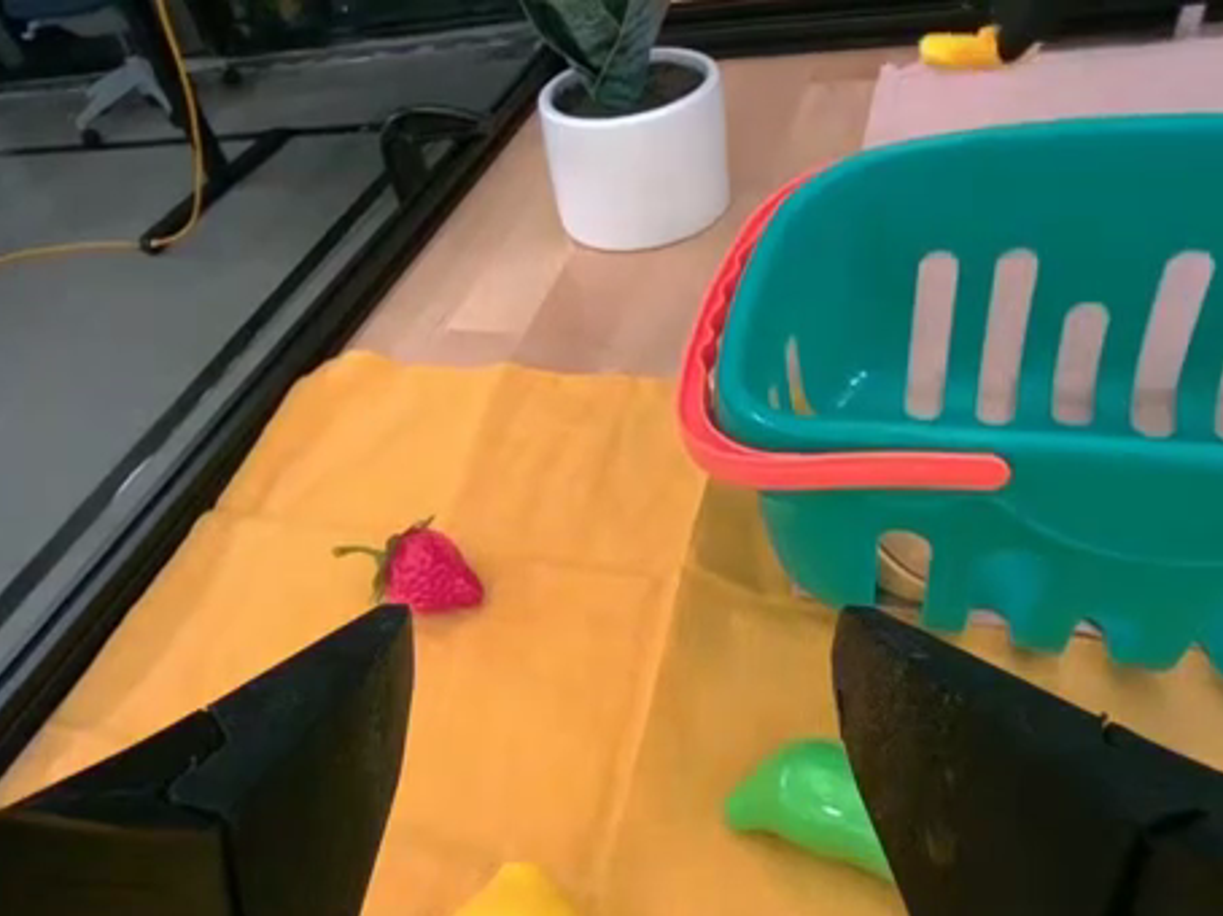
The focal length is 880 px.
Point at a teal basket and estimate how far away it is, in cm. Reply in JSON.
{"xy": [1143, 265], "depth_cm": 29.2}
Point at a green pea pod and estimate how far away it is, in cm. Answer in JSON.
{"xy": [796, 798], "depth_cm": 22.1}
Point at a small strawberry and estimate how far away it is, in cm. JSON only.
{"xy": [424, 577], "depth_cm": 30.5}
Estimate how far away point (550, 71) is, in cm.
63.6
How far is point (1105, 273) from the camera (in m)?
0.298
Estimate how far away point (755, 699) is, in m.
0.264
